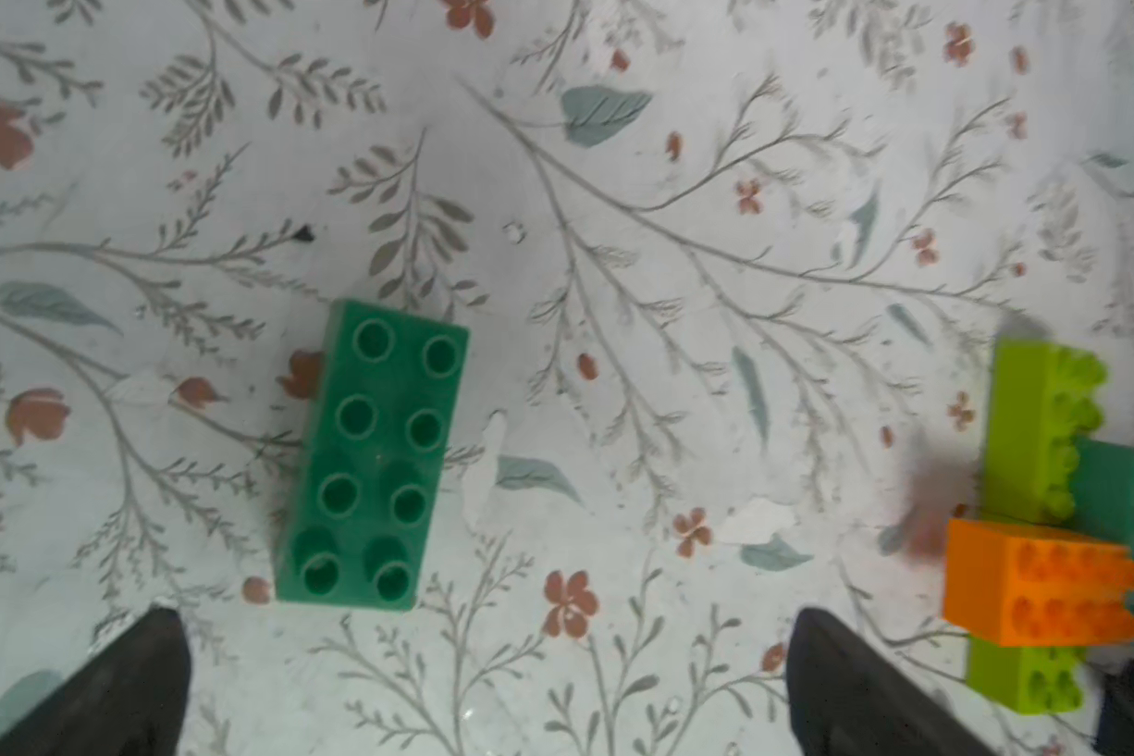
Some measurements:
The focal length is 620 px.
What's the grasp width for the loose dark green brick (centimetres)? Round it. I'd say 3 cm.
